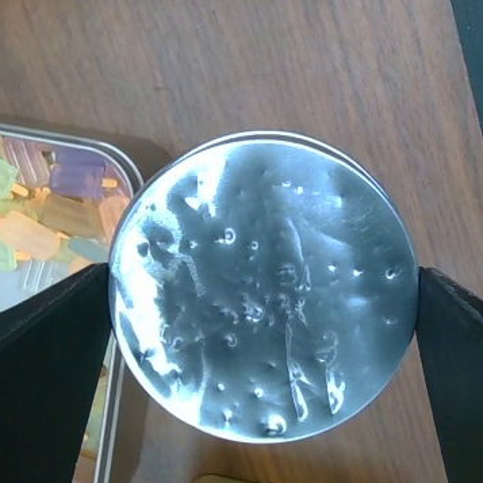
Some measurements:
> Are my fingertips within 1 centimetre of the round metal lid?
no
